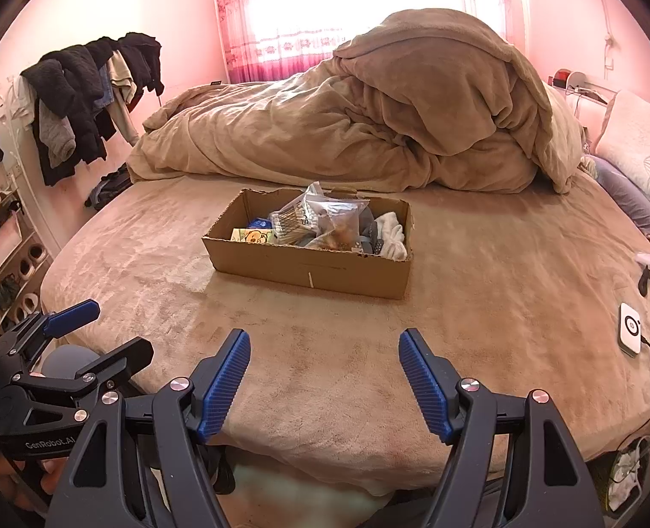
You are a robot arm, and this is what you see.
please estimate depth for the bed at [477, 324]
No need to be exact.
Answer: 26cm.
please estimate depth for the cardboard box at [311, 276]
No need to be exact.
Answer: 31cm.
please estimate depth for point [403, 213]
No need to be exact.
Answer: 35cm.
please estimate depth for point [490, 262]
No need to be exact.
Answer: 33cm.
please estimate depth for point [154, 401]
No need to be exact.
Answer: 6cm.
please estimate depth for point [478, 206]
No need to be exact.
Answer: 45cm.
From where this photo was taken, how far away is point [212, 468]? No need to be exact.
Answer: 42cm.
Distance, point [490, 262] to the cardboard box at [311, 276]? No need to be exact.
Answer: 26cm.
